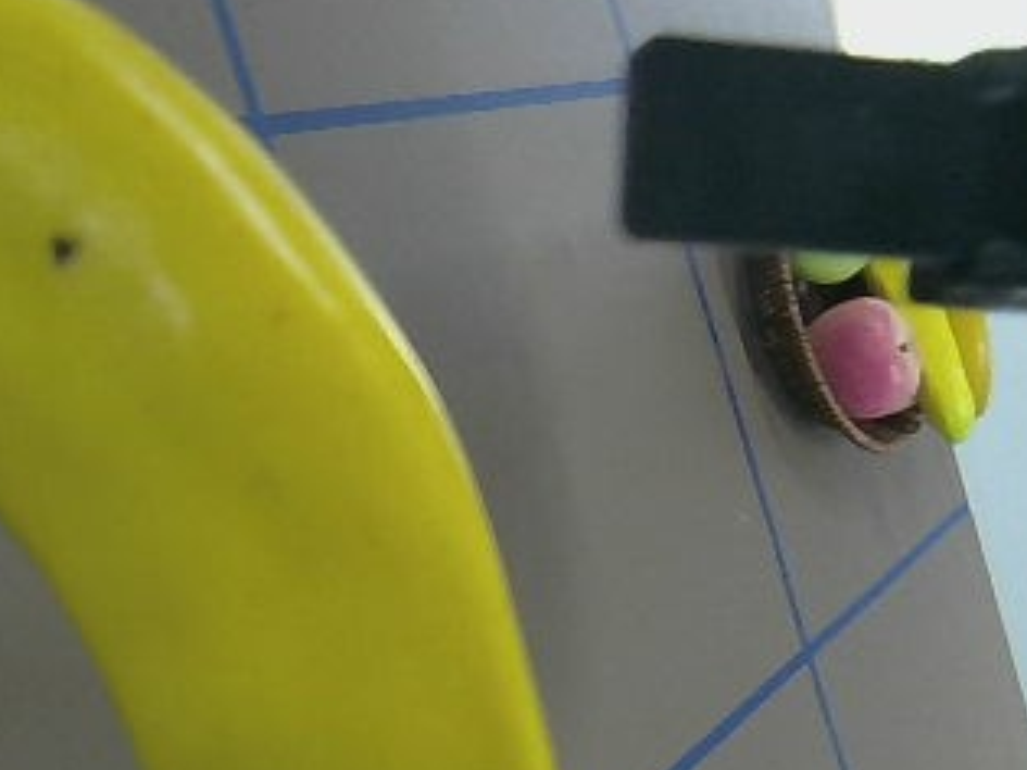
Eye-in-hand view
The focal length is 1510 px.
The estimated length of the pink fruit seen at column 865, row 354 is 0.085 m.
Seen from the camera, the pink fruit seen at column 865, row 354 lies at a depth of 1.055 m.
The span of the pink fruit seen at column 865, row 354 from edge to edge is 0.060 m.
